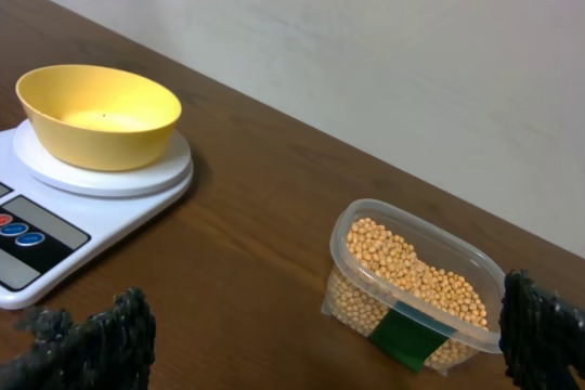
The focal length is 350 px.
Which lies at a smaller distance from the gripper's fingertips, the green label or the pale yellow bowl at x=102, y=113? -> the green label
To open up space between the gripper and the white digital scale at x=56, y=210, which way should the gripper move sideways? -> right
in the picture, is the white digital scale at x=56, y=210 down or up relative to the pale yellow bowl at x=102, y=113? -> down
